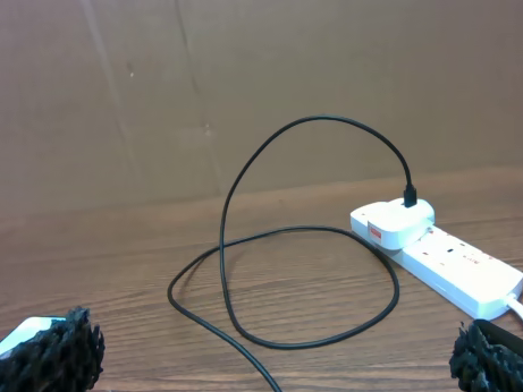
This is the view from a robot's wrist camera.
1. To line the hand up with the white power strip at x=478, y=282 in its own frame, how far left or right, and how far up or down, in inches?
right: 6.6 inches and down: 5.0 inches
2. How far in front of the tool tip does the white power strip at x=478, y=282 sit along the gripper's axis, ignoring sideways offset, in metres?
0.195 metres
